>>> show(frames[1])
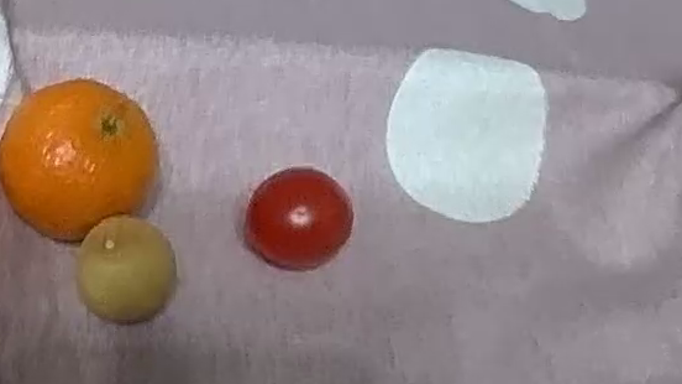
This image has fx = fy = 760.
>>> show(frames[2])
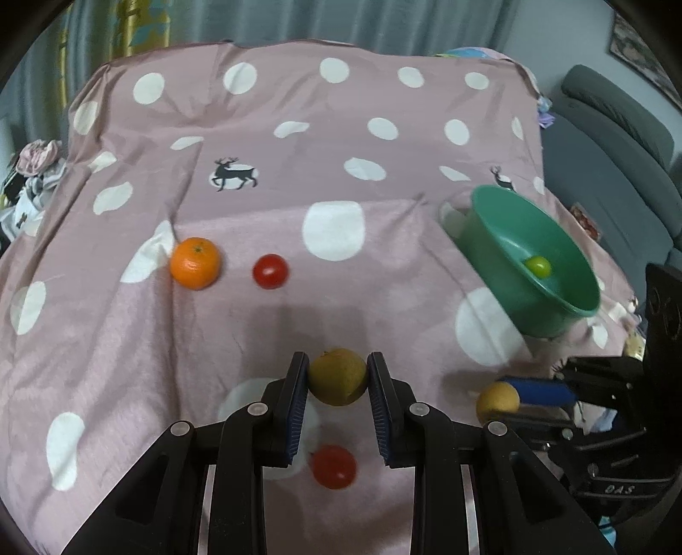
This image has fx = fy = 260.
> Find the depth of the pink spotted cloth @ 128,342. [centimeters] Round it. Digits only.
14
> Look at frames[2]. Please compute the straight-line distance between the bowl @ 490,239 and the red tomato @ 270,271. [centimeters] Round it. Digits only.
20
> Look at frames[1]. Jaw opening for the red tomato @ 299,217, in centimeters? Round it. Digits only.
3
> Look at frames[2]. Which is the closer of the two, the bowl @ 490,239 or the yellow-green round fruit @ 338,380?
yellow-green round fruit
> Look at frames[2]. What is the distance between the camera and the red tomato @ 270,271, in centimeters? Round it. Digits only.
21
